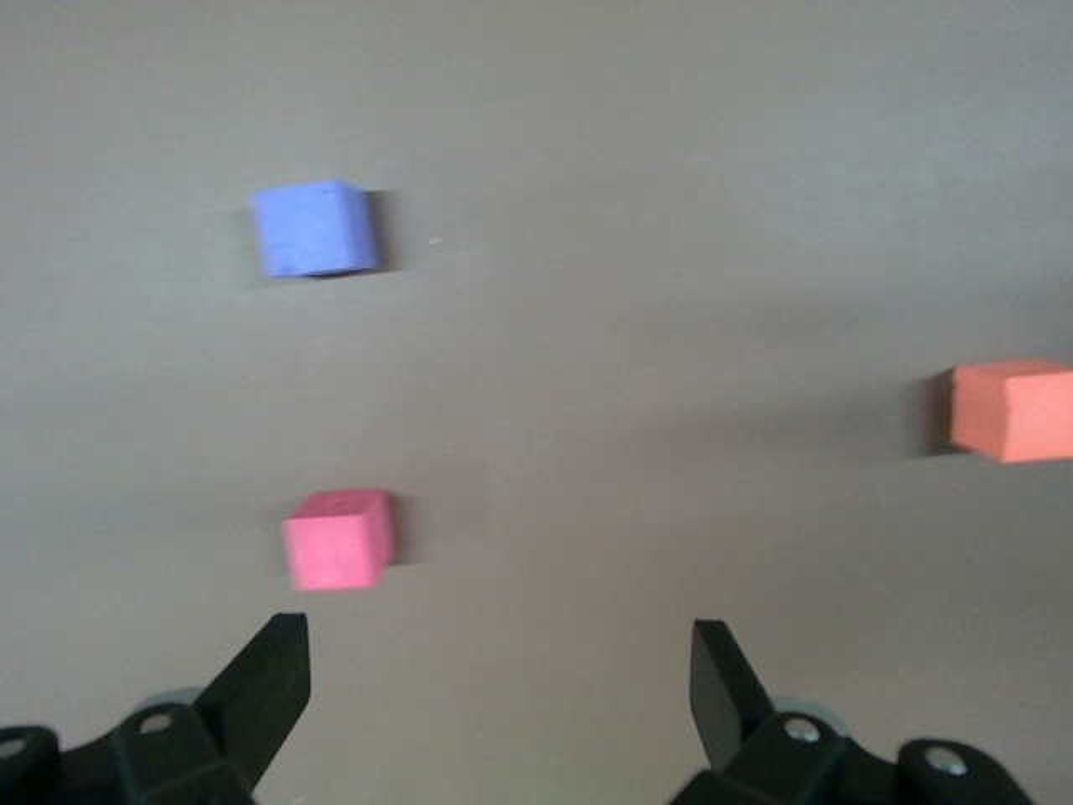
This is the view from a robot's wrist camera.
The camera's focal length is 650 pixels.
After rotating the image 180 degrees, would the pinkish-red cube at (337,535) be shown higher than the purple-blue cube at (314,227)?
Yes

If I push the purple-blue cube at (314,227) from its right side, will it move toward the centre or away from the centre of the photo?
Away from the centre

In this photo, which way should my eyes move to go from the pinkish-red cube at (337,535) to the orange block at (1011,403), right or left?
Right

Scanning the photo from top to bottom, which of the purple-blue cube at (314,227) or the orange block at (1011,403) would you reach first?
The purple-blue cube

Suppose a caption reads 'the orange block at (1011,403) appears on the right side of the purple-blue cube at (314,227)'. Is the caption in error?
No

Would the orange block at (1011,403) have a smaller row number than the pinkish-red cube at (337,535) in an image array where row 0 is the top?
Yes

